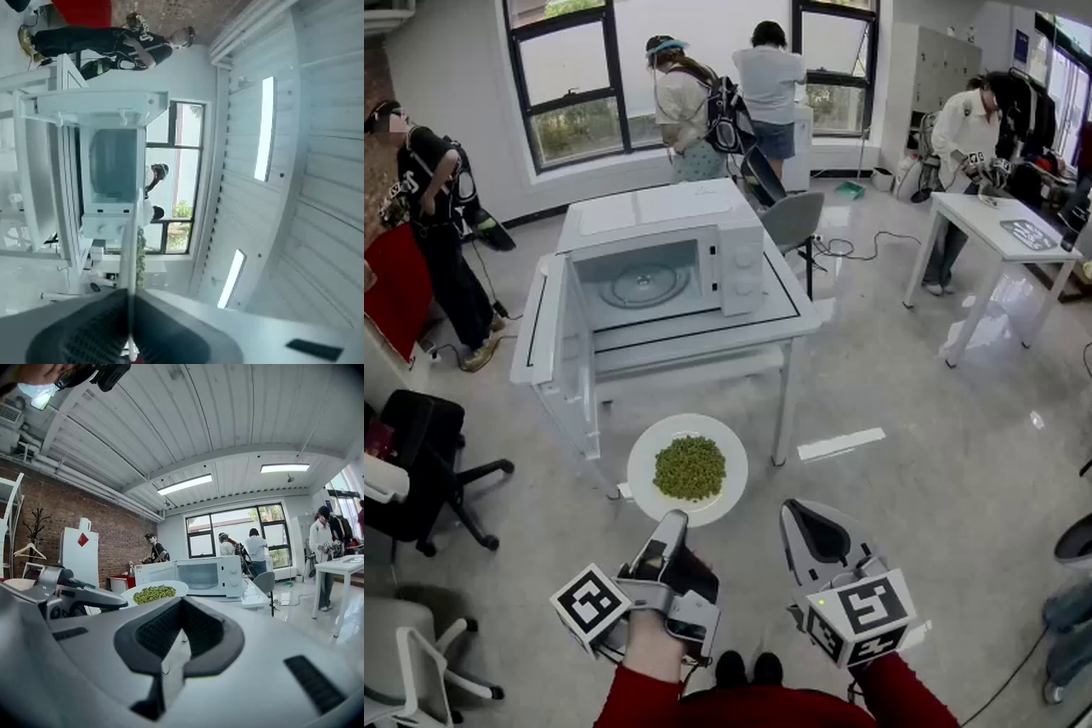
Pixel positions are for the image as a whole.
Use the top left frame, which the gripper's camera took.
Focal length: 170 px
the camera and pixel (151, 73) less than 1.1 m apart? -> no
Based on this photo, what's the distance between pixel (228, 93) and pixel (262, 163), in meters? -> 1.753 m
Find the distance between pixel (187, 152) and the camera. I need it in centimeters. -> 326.8 cm
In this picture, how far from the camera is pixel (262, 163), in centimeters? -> 186.6 cm
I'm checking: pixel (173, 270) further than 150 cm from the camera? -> yes
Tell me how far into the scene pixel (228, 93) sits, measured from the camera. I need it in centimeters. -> 302.5 cm
